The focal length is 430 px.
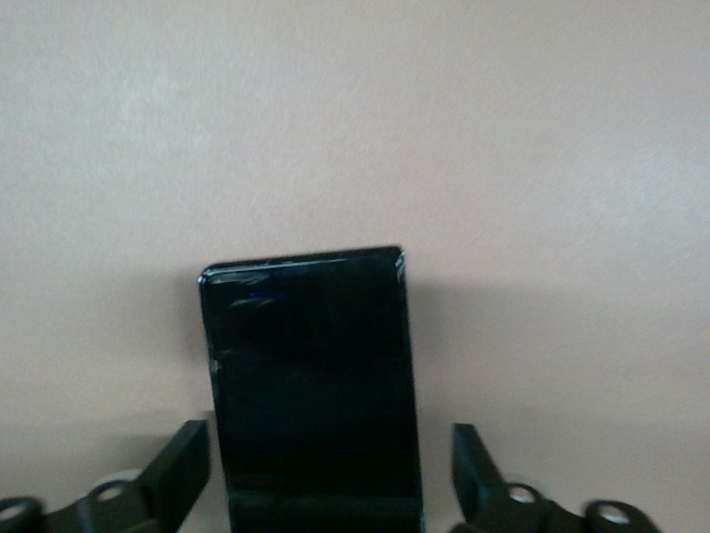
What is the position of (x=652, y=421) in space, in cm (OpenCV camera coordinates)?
(13.2, 6.7, 19.1)

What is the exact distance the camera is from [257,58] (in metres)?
0.146

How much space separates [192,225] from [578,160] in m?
0.149

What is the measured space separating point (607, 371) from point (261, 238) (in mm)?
156

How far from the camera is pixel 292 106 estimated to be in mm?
149

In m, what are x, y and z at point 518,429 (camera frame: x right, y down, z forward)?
(0.067, 0.066, 0.180)

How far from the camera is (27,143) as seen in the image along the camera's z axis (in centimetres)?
13.8

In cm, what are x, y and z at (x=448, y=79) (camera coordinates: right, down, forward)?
(3.3, -7.1, 15.8)

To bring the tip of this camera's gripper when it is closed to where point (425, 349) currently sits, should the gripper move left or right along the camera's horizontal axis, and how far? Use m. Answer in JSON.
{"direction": "right", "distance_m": 0.036}

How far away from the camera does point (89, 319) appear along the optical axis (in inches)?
5.77

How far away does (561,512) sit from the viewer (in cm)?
10.5

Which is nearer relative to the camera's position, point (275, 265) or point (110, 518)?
point (110, 518)

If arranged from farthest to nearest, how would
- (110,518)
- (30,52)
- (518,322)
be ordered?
(518,322), (30,52), (110,518)

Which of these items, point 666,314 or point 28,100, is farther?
point 666,314

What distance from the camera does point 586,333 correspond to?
18.0 cm

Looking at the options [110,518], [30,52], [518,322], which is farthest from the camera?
[518,322]

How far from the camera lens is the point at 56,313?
145mm

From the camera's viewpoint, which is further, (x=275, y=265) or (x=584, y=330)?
(x=584, y=330)

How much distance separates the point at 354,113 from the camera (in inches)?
6.04

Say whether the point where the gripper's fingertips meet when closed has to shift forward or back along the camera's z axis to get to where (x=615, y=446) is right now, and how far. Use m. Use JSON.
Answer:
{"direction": "forward", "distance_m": 0.025}

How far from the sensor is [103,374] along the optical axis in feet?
0.490

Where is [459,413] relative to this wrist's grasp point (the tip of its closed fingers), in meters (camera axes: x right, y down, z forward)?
(0.051, -0.005, 0.009)

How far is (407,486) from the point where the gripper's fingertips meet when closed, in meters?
0.034

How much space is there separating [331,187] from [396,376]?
71 mm

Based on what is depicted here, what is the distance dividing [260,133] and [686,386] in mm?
213

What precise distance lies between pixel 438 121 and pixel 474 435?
11.1 centimetres

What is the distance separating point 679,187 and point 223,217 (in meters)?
0.186
